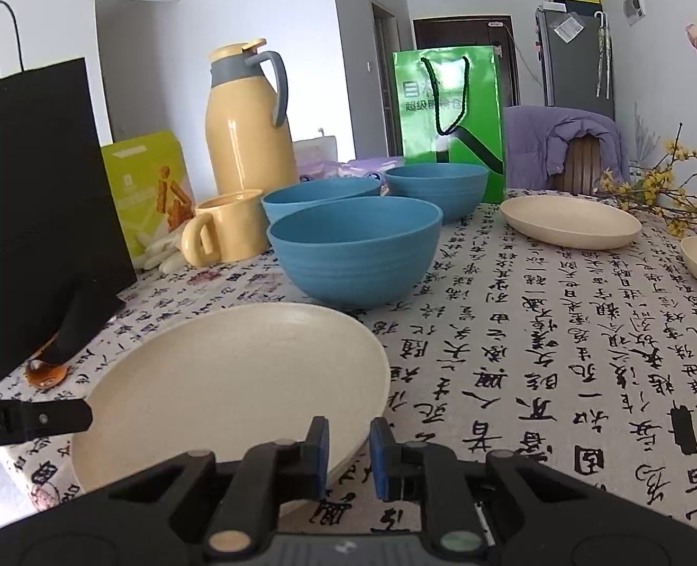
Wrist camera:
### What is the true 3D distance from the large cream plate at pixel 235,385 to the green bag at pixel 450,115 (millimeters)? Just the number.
555

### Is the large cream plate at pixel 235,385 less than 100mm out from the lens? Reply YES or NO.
NO

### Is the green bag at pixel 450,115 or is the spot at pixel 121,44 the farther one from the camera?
spot at pixel 121,44

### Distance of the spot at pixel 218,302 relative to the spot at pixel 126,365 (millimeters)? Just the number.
164

